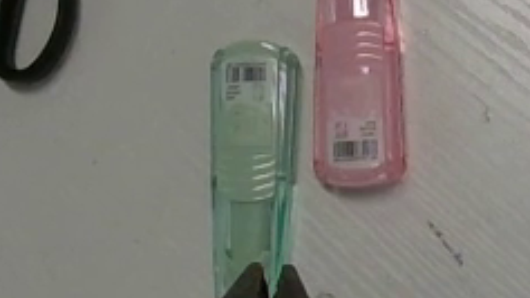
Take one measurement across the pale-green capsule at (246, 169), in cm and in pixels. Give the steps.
Physical size ≈ 2.6 cm
Endpoints: (211, 169), (296, 169)
Size in pixels = 296 − 211 = 85 px
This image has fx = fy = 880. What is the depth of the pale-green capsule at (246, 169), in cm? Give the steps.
Distance = focal length × physical size ÷ size in pixels = 880 × 2.6 ÷ 85 = 26.9 cm
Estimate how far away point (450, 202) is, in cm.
25.7
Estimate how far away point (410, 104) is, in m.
0.26
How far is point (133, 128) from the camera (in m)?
0.29
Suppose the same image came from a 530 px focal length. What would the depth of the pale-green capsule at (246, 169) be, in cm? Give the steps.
Distance = focal length × physical size ÷ size in pixels = 530 × 2.6 ÷ 85 = 16.2 cm
